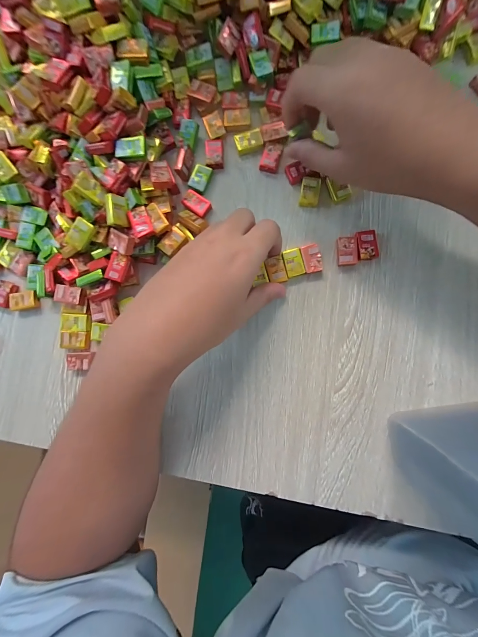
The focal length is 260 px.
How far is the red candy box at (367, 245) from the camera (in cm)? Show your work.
Edge pixels: (365, 230), (369, 260)
Actual size ~ 2.8 cm
Apparent size = sqrt((369 - 365)**2 + (260 - 230)**2) = 30 px
Distance from the camera = focal length * actual size / apparent size = 260 * 2.8 / 30 = 24.3 cm
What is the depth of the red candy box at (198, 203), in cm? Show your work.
Edge pixels: (184, 195), (209, 211)
Actual size ~ 3.0 cm
Apparent size = sqrt((209 - 184)**2 + (211 - 195)**2) = 30 px
Distance from the camera = focal length * actual size / apparent size = 260 * 3.0 / 30 = 26.0 cm
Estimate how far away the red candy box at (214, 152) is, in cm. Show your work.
Edge pixels: (213, 139), (215, 169)
Actual size ~ 3.0 cm
Apparent size = sqrt((215 - 213)**2 + (169 - 139)**2) = 30 px
Distance from the camera = focal length * actual size / apparent size = 260 * 3.0 / 30 = 26.0 cm
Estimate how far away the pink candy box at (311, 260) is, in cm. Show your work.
Edge pixels: (308, 244), (315, 273)
Actual size ~ 2.8 cm
Apparent size = sqrt((315 - 308)**2 + (273 - 244)**2) = 30 px
Distance from the camera = focal length * actual size / apparent size = 260 * 2.8 / 30 = 24.3 cm
